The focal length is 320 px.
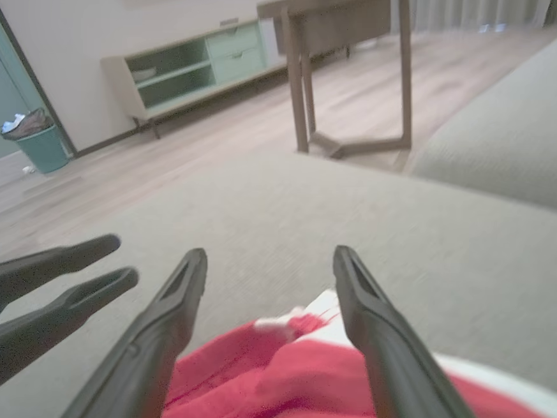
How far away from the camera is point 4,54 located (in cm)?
196.4

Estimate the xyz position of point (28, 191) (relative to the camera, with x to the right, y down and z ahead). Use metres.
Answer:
(-1.428, -0.105, 1.718)

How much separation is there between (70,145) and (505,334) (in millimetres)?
2427

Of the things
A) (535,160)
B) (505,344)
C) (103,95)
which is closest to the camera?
(505,344)

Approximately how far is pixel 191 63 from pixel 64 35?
0.758 metres

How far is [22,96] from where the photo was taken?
2.110 meters

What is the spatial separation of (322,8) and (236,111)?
4.577ft

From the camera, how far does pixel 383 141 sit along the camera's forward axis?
125.5cm

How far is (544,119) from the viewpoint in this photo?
1.453 ft

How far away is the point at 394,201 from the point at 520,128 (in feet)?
0.902

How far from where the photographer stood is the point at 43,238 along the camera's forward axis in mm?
1215

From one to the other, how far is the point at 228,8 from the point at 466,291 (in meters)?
2.798

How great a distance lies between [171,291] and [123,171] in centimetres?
180.6

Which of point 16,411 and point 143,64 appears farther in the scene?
point 143,64

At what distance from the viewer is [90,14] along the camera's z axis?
190.4 centimetres

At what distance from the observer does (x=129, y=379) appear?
59 mm

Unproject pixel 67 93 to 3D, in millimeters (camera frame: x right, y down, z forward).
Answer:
(-1319, -726, 1940)

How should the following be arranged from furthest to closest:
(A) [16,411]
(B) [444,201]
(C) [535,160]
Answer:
(C) [535,160]
(B) [444,201]
(A) [16,411]

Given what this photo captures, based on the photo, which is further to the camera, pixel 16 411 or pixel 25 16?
pixel 25 16

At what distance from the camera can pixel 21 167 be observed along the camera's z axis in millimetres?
2145

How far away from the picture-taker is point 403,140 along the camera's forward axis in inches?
48.57

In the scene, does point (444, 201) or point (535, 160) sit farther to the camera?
point (535, 160)

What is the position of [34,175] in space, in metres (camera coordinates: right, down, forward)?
(-1.577, -0.221, 1.952)
